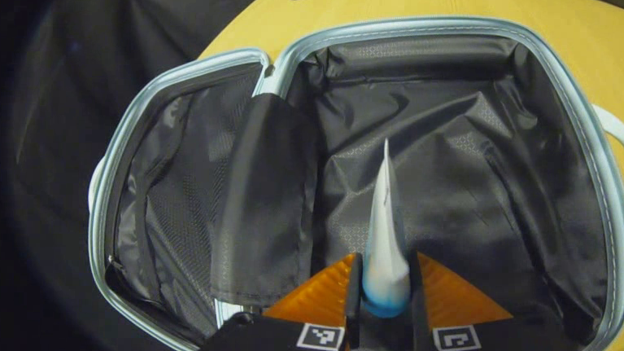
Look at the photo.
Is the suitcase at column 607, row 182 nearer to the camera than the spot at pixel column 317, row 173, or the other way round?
the suitcase at column 607, row 182
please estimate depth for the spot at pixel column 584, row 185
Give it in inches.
3.7 in
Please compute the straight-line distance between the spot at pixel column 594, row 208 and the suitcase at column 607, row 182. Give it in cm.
2.1 cm
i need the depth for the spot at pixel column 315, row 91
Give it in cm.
22.9 cm
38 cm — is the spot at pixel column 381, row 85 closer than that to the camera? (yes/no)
yes
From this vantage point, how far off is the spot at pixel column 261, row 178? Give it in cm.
16.5 cm
